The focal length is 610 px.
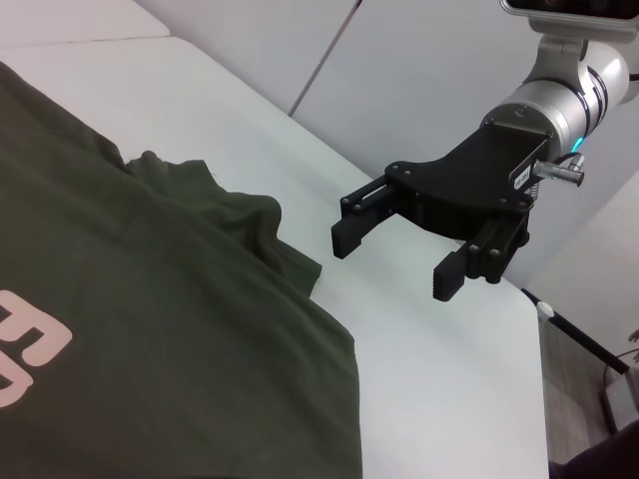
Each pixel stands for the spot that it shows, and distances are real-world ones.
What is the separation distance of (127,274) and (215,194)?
144 mm

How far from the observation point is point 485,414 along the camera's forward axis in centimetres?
50.7

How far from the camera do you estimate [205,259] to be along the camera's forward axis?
1.447 feet

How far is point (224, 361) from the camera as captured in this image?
38.2cm

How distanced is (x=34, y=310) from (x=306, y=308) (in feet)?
0.635

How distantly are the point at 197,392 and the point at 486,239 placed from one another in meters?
0.184

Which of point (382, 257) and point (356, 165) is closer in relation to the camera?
point (382, 257)

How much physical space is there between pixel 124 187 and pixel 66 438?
212mm

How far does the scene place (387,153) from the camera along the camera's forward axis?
2.618ft

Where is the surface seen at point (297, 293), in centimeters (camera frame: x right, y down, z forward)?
(-1.2, 3.9, 46.5)

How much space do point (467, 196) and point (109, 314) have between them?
0.706ft

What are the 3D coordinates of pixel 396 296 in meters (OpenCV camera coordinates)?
(0.080, 0.051, 0.580)

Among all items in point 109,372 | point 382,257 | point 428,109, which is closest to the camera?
point 109,372

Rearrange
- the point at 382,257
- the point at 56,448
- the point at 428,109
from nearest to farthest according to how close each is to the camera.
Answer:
the point at 56,448
the point at 382,257
the point at 428,109

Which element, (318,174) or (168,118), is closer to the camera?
(168,118)

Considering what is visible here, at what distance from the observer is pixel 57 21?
634 millimetres

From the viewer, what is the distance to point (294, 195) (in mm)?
629

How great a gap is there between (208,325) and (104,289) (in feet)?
0.225

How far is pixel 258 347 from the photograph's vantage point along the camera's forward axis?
0.406m

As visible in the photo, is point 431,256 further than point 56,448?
Yes

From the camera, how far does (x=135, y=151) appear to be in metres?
0.522

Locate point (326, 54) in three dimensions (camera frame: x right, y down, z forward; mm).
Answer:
(18, -243, 782)

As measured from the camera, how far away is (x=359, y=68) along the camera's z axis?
77.4 centimetres
